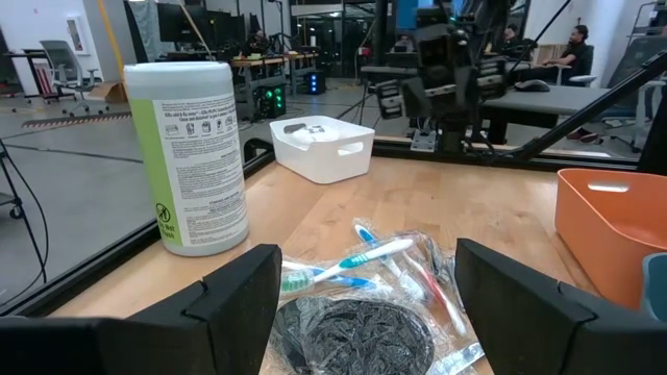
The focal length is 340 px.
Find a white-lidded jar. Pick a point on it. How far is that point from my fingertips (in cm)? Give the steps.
Where the fingertips would meet: pixel (367, 249), depth ~ 11.0 cm
White-lidded jar: pixel (179, 92), depth ~ 32.5 cm
Ahead = object depth - fingertip depth = 32.5 - 11.0 = 21.5 cm
Right of the fingertips ~ -16.1 cm
Down from the fingertips ~ -11.5 cm
Total distance = sqrt(ahead**2 + right**2 + down**2) = sqrt(21.5**2 + (-16.1)**2 + (-11.5)**2) = 29.2 cm
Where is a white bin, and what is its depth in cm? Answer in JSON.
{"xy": [323, 145], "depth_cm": 57.5}
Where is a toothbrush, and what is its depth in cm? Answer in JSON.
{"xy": [409, 284], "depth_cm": 33.1}
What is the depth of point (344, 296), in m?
0.33
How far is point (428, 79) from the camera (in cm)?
49.5
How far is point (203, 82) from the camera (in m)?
0.33
